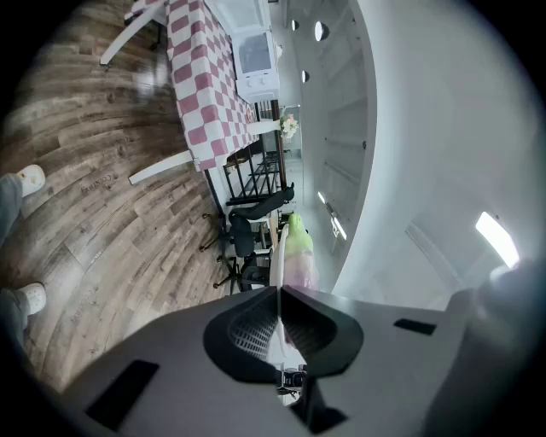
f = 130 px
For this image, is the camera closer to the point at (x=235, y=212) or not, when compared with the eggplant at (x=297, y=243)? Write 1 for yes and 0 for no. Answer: 0
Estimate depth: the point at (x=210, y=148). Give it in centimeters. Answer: Approximately 45.8 centimeters.
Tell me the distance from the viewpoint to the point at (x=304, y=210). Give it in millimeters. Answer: Approximately 5661 millimeters.
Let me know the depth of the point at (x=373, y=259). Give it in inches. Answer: Approximately 94.8 inches.
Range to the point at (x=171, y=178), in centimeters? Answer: Approximately 92.6 centimeters.
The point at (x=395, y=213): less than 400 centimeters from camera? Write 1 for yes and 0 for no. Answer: 1
